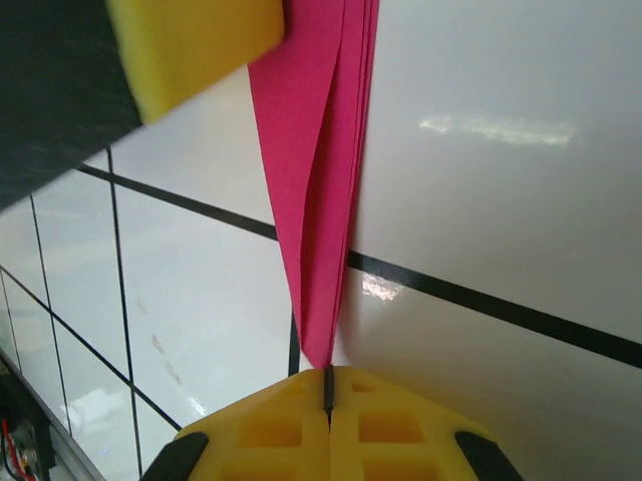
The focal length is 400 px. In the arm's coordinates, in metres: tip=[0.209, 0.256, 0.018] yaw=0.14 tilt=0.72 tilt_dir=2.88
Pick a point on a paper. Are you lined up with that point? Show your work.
Paper: pixel (321, 201)
Going straight down, the gripper lands at: (351, 375)
Error right in the picture ≈ -0.003 m
Error up in the picture ≈ 0.044 m
Picture right, in the arm's axes = (cos(yaw), sin(yaw)) = (cos(0.14), sin(0.14)) = (0.990, 0.140)
Picture up, in the arm's axes = (-sin(yaw), cos(yaw)) = (-0.140, 0.990)
Move = error right × picture right + error up × picture up = -0.003 × (0.990, 0.140) + 0.044 × (-0.140, 0.990) = (-0.009, 0.043) m
Goal = tip + move = (0.209, 0.256) + (-0.009, 0.043) = (0.200, 0.299) m
Distance to move = √((-0.009)² + 0.043²) = 0.044 m
Lined up (within 0.02 m)? 0.044 ≥ 0.02, so no
